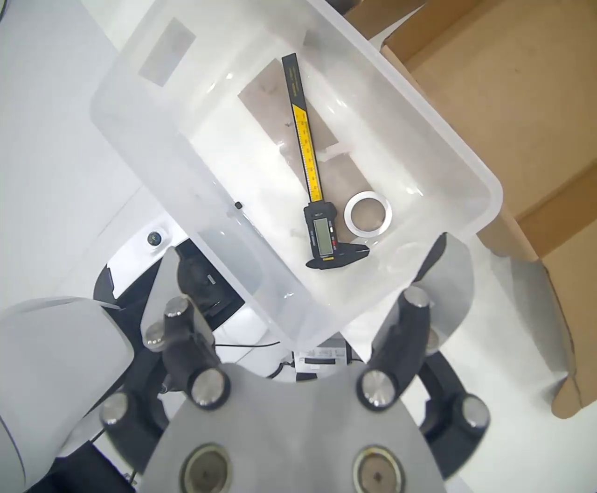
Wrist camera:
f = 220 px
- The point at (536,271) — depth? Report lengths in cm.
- about 22.5 cm
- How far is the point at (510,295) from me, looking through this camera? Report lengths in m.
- about 0.234 m
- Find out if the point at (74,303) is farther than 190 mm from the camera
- yes
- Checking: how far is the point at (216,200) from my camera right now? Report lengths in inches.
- about 10.5 in
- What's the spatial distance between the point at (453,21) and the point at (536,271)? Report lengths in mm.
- about 270 mm
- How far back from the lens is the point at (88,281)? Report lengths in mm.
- about 1280 mm
